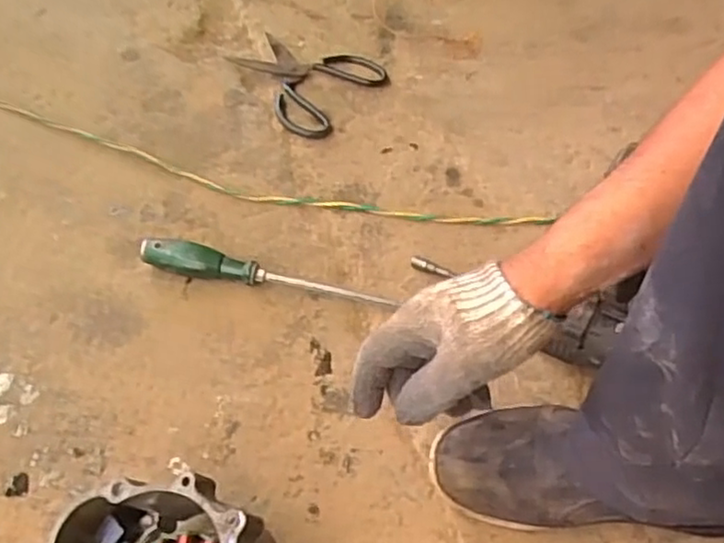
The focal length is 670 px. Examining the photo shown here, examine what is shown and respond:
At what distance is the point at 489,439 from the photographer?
0.549m

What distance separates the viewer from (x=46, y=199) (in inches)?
28.71

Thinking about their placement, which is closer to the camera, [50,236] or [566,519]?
[566,519]

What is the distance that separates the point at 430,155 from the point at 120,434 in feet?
1.488

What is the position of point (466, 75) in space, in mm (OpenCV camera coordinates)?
(137, -257, 880)

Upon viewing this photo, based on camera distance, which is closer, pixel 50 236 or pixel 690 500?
pixel 690 500

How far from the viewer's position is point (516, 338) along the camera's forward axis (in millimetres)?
421

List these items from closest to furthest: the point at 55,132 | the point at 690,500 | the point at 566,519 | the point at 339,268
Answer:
1. the point at 690,500
2. the point at 566,519
3. the point at 339,268
4. the point at 55,132

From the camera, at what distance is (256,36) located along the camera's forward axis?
91.2cm

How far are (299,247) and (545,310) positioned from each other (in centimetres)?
33.4

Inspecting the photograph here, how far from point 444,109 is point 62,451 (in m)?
0.569

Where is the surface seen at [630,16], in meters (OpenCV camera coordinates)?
(0.419, -0.398, 1.043)

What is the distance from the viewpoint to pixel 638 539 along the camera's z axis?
541 millimetres

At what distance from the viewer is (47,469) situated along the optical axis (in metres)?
0.563

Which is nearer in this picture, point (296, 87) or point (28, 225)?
point (28, 225)

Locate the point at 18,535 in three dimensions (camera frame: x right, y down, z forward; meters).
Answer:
(-0.270, 0.208, 0.535)

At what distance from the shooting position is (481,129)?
0.811 m

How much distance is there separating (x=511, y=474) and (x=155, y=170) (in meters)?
0.490

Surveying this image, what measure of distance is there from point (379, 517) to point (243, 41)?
0.656 m

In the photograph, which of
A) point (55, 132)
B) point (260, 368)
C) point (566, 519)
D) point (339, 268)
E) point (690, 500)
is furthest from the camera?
point (55, 132)

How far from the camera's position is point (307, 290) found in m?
0.664

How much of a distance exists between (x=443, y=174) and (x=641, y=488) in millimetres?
422

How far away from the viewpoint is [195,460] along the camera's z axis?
0.570 metres
